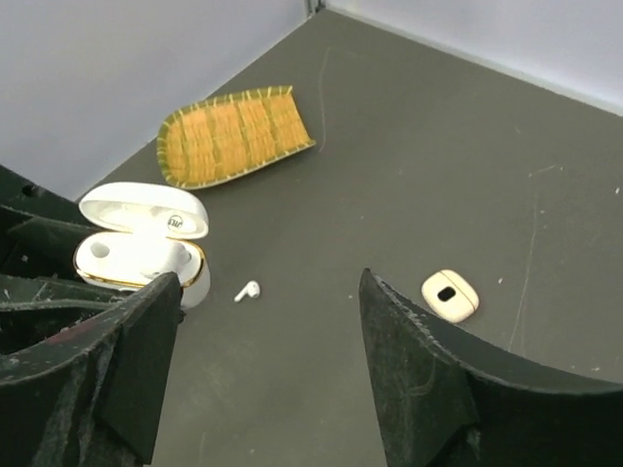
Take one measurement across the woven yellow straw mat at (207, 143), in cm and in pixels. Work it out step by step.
Actual size: about 21.2 cm
Endpoints: (159, 162), (298, 110)
Size in the image = sqrt((298 - 159)^2 + (162 - 110)^2) = 148 px
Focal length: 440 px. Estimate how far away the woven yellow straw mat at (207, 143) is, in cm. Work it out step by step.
Distance = focal length * actual size / size in the image = 440 * 21.2 / 148 = 63.0 cm
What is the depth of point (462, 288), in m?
0.44
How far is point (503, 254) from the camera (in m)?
0.48
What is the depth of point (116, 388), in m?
0.09
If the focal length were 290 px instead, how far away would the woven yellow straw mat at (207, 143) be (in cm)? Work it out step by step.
Distance = focal length * actual size / size in the image = 290 * 21.2 / 148 = 41.5 cm
